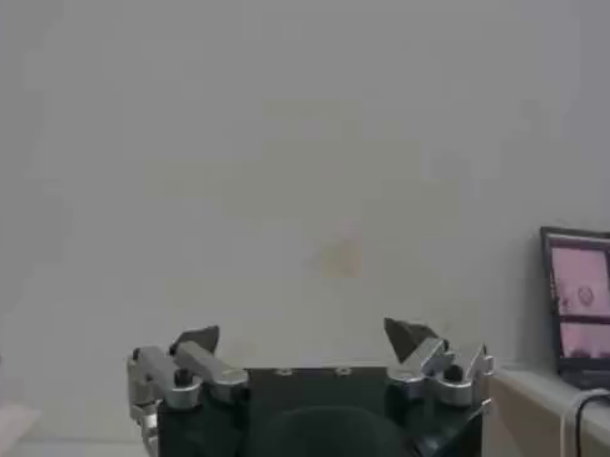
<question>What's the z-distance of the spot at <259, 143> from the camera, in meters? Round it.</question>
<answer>Its depth is about 0.67 meters.</answer>
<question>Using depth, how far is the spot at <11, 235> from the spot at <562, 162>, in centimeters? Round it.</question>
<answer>roughly 94 centimeters</answer>
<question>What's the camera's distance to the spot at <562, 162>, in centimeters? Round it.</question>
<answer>Roughly 77 centimeters from the viewpoint.</answer>
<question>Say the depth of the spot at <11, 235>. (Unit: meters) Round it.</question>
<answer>Maybe 0.61 meters.</answer>
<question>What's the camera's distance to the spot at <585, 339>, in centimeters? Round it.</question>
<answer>It's 70 centimeters away.</answer>
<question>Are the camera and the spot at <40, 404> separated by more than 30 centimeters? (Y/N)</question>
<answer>Y</answer>
